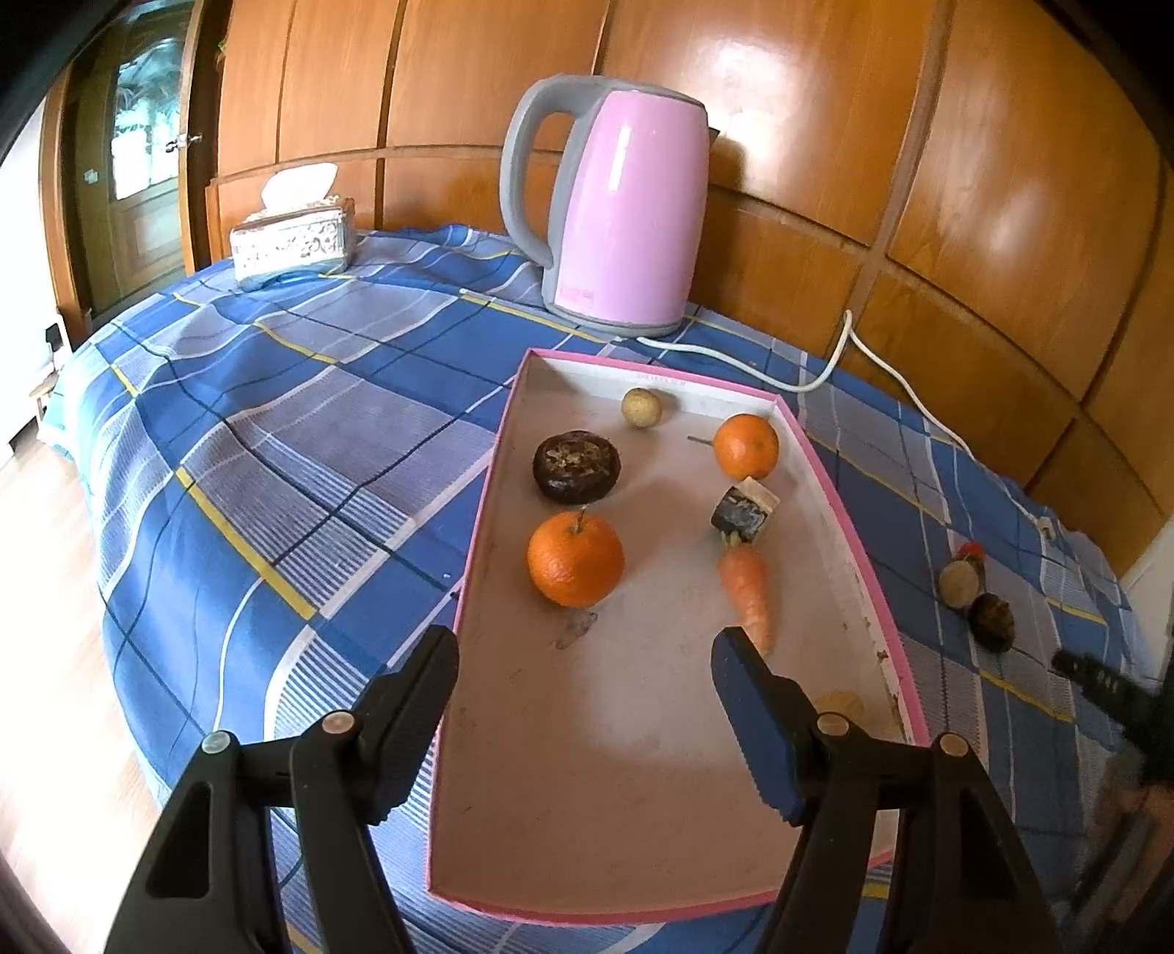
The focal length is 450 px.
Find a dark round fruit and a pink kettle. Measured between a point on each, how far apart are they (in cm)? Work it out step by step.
Dark round fruit: at (577, 467), depth ≈ 22.0 cm
Pink kettle: at (624, 211), depth ≈ 31.7 cm
Difference in the image plane ≈ 23.2 cm
Depth difference = 31.7 - 22.0 = 9.7 cm
Distance = √(difference in the image plane² + depth difference²) = √(23.2² + 9.7²) = 25.1 cm
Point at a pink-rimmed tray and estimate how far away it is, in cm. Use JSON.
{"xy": [807, 563], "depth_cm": 22.8}
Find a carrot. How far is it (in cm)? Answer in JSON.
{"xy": [748, 587], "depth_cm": 19.2}
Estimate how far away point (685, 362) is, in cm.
37.5
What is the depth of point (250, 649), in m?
0.151
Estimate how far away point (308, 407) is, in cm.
26.5
